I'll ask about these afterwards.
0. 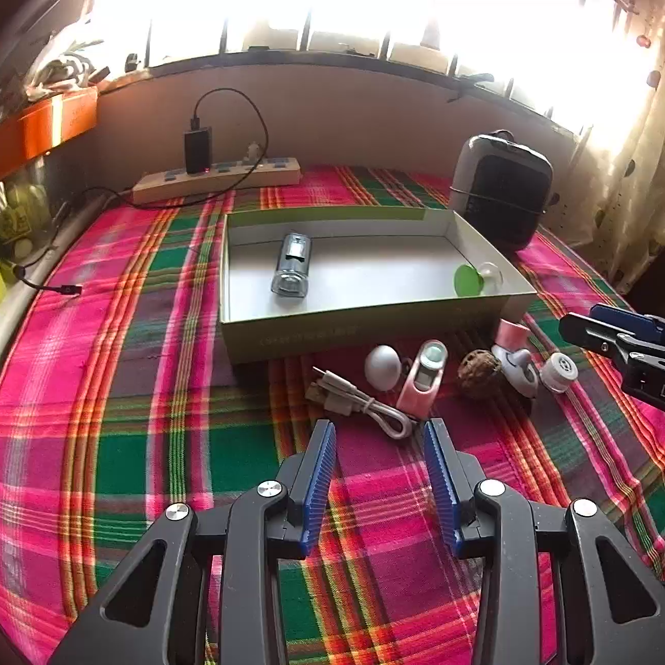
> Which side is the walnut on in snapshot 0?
Right.
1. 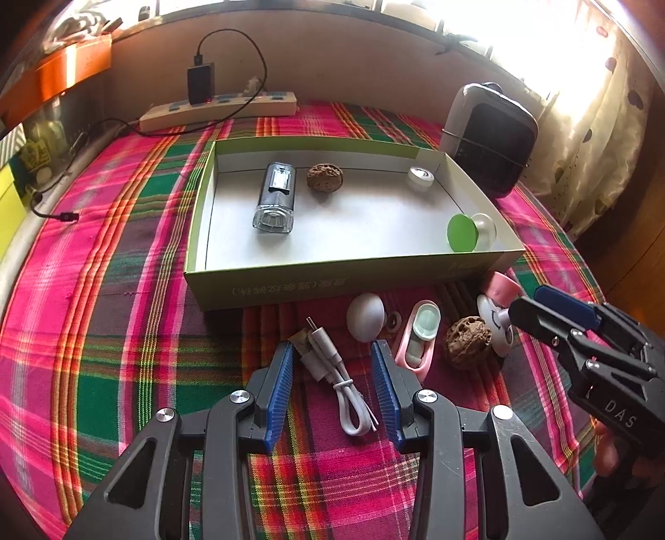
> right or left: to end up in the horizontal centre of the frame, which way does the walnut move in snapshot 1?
Left.
